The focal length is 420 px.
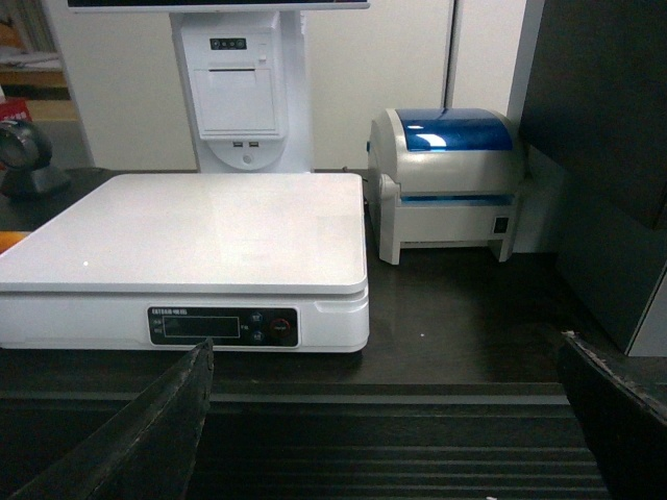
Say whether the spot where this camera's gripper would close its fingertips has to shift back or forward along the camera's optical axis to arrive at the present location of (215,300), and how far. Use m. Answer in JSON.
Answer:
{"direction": "forward", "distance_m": 0.259}

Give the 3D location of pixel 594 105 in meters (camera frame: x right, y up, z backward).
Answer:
(0.206, 0.125, -0.339)

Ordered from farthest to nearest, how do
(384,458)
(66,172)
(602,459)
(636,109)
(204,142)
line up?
(66,172) > (204,142) > (384,458) > (636,109) > (602,459)

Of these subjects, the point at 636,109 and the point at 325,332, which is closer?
the point at 636,109

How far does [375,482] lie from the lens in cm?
42.8

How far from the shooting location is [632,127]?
0.30 metres

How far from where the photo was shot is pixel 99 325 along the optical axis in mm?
374

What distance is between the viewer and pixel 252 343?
36.9cm

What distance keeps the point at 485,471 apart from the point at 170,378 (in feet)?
1.42

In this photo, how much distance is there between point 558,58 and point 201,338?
0.42 metres

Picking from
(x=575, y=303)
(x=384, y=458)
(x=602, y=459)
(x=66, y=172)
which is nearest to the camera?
(x=602, y=459)

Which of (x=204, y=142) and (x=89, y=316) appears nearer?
(x=89, y=316)

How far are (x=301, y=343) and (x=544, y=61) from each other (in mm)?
373

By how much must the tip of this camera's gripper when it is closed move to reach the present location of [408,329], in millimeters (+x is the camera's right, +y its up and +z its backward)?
(62, -50, -337)

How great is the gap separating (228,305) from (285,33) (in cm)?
40.3

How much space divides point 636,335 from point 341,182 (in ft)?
1.20

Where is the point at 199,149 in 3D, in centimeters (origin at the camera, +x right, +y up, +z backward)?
(-22.2, 17.5, -66.5)

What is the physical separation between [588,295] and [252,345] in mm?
363

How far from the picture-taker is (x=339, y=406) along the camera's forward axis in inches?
15.26

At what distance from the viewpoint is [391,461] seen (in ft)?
1.37

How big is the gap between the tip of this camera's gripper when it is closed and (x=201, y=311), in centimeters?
29.0

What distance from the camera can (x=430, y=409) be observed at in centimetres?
39.5

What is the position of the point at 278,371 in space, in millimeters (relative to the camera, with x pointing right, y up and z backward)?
(-56, -102, -385)

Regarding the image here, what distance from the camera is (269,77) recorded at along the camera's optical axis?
1.867 feet

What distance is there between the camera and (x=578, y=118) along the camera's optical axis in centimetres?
36.3

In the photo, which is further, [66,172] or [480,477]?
[66,172]

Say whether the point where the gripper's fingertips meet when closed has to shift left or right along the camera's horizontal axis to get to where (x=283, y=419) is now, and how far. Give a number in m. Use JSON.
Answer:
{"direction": "left", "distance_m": 0.061}
